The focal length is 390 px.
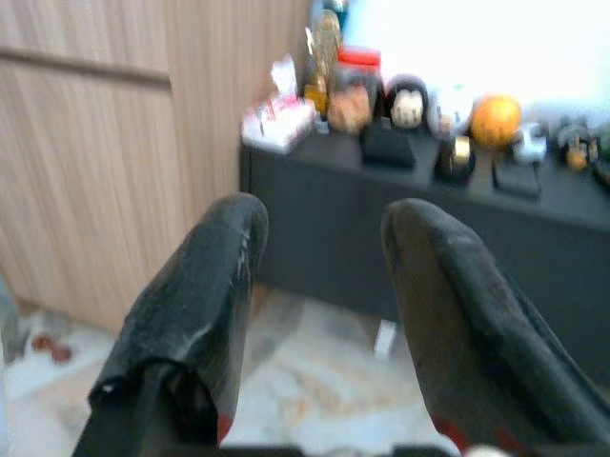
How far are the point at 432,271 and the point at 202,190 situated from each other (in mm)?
588

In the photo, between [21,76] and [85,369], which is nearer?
[21,76]

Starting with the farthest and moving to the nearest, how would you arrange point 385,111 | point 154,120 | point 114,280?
point 385,111 > point 114,280 > point 154,120

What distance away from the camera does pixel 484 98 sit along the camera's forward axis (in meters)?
0.86

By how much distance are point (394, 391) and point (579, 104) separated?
783 millimetres

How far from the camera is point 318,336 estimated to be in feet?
3.32

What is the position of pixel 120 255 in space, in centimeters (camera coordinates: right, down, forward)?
(-35.0, 6.4, 71.4)

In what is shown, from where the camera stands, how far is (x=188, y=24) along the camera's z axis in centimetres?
49.1

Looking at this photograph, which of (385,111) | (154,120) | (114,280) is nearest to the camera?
(154,120)

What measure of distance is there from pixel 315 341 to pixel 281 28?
0.75m

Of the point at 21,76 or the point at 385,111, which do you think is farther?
the point at 385,111

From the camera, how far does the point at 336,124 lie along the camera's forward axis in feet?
2.70

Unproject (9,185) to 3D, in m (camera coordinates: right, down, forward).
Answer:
(-0.563, -0.069, 0.715)

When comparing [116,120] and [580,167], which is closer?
[116,120]

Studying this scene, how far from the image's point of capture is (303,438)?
79.4cm

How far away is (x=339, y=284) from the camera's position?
0.79m

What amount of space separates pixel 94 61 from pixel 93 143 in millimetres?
131

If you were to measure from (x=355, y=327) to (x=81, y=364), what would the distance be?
0.69m

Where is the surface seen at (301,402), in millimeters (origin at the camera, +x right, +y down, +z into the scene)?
(-9, 410, 857)

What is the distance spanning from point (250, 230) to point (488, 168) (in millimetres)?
752

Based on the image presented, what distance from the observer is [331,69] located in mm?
861

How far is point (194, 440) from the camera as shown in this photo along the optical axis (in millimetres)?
64

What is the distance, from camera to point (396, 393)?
35.24 inches
